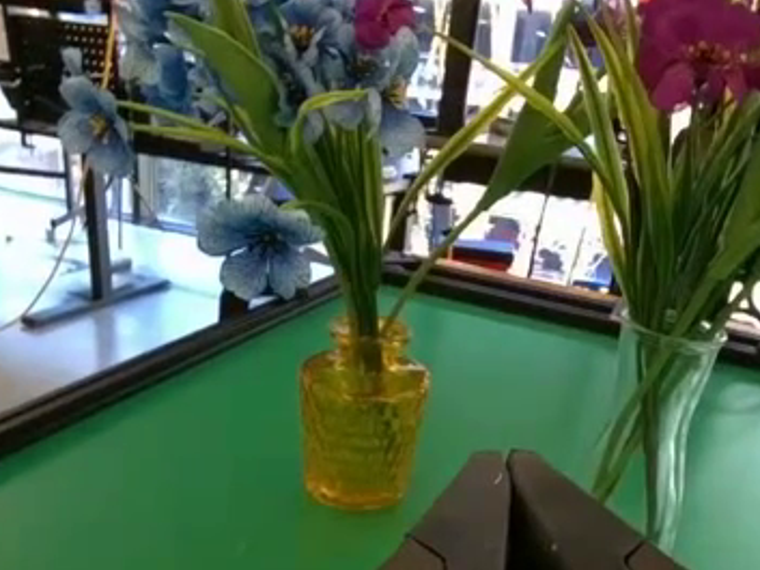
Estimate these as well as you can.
### Please report the distance between the lens and the yellow vase. Use a full sentence.
Looking through the camera, the yellow vase is about 36.6 cm away.

### What gripper opening do I need for the yellow vase? Use a full sentence.
Side to side, the width of the yellow vase is about 6.5 cm.

